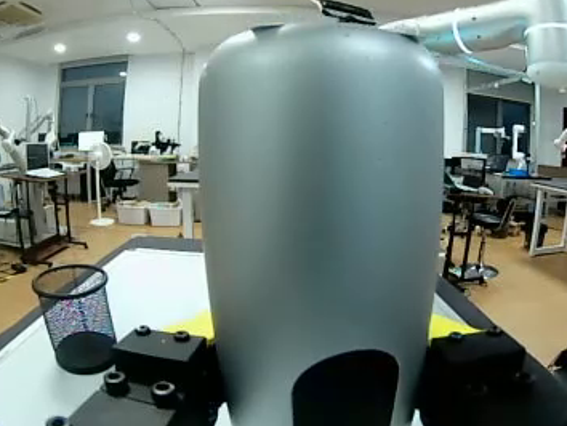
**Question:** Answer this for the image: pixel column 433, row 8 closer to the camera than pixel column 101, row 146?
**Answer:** yes

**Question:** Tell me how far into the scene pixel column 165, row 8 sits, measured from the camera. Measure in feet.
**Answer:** 11.0 feet

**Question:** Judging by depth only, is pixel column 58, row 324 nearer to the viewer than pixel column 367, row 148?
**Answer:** no

